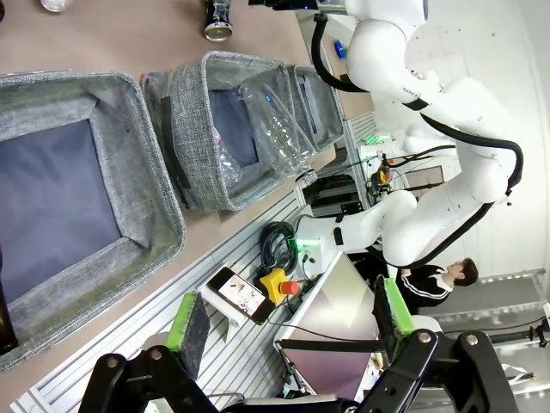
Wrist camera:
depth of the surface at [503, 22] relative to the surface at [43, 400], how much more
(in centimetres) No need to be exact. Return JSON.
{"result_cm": 171}
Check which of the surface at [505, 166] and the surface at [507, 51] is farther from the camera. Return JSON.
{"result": "surface at [507, 51]"}
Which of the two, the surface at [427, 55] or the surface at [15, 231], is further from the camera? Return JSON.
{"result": "surface at [427, 55]"}
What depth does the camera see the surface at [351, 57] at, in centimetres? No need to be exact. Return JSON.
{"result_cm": 44}
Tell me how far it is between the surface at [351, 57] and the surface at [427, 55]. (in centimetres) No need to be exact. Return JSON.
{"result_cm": 283}
